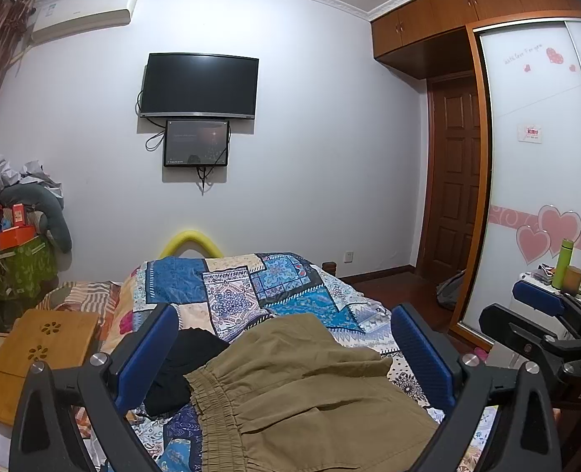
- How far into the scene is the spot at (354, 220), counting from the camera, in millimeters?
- 2069 millimeters
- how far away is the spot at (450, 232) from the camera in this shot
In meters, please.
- 2.020 meters
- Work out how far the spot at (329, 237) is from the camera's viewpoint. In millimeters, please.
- 1997 millimeters
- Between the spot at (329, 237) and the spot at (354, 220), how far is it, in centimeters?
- 27.2 centimeters
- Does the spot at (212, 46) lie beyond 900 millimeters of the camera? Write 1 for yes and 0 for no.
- 1
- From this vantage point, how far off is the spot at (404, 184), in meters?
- 2.229 meters
